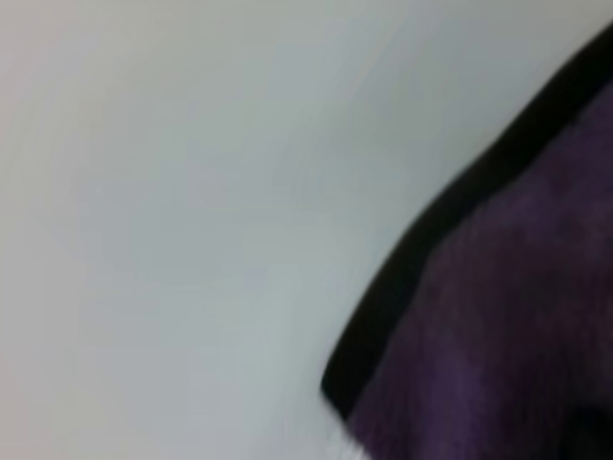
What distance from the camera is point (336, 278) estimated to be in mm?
154

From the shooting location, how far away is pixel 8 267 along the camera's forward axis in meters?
0.167

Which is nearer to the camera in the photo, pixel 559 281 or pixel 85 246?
pixel 559 281

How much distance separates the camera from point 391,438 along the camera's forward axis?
0.129 metres

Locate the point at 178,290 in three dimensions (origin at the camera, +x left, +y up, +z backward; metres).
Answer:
(0.026, -0.012, -0.160)

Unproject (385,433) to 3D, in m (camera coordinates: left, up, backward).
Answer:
(-0.013, -0.034, -0.130)

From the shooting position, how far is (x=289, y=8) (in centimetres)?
15.3

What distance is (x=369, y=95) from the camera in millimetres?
151

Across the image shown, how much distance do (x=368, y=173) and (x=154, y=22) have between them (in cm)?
5.3

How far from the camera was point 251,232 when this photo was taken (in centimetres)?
15.7

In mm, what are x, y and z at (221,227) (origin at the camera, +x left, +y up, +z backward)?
(17, 1, -158)

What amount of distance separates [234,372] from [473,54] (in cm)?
7.8

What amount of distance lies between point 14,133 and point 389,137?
78 mm

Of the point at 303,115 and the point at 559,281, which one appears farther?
the point at 303,115

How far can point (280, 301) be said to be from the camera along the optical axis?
156mm

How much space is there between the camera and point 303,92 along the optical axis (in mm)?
154

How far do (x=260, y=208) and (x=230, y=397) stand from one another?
0.130 ft

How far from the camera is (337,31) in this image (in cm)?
15.2

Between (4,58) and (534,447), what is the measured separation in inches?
5.02

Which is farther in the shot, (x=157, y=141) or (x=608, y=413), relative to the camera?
(x=157, y=141)
